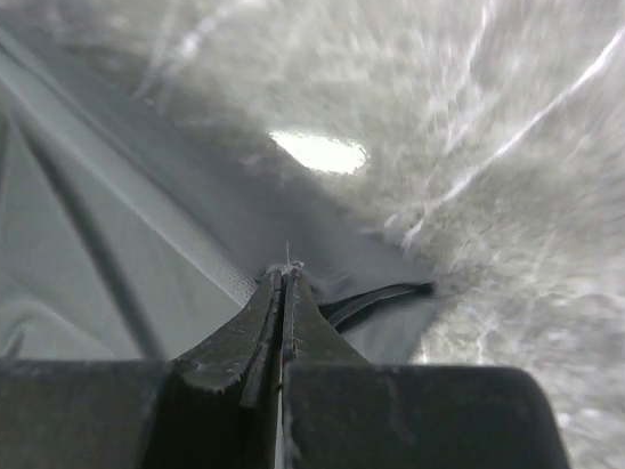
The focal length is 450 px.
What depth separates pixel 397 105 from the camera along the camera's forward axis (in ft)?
0.917

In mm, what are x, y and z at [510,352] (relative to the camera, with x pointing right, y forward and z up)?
(115, 263, -68)

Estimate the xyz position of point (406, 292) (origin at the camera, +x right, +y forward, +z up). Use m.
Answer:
(0.058, 0.279, -0.036)

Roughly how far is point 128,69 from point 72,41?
0.070m

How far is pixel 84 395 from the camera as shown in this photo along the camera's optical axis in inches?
1.26

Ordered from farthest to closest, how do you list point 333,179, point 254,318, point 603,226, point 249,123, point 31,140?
1. point 31,140
2. point 249,123
3. point 333,179
4. point 603,226
5. point 254,318

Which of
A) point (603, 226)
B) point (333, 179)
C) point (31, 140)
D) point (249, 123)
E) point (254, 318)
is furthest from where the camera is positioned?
point (31, 140)

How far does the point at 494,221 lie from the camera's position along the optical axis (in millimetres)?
263

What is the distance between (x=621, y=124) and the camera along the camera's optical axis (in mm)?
238

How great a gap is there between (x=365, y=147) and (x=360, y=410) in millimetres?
267

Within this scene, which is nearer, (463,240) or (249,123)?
(463,240)

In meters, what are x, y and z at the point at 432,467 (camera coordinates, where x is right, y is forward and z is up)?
(0.008, 0.030, -0.015)

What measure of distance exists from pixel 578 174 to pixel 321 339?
0.219 meters

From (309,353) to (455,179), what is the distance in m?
0.213

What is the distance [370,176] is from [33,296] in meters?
0.331

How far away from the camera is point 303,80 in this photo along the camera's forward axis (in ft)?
0.988

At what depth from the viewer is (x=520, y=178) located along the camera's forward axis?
0.256 meters

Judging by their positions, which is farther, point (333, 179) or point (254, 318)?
point (333, 179)

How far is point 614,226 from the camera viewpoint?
9.49 inches

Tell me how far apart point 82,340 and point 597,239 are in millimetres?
390

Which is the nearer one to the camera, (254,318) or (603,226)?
(254,318)

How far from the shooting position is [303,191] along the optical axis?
1.000 feet

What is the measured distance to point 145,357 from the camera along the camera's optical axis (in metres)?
0.357
